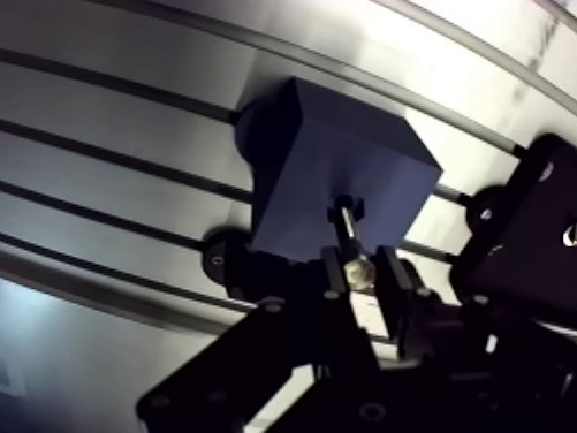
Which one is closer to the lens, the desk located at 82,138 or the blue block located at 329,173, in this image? Going with the blue block.
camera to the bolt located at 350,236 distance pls The bolt located at 350,236 sits about 18.8 centimetres away.
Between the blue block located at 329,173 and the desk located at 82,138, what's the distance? Close to 16.5 centimetres.
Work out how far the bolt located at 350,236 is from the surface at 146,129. The distance is about 14.9 centimetres.
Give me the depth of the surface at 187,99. 25.7 centimetres, roughly.
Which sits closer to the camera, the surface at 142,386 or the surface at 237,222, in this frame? The surface at 237,222 is closer.
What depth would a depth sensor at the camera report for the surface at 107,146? About 26.5 centimetres.
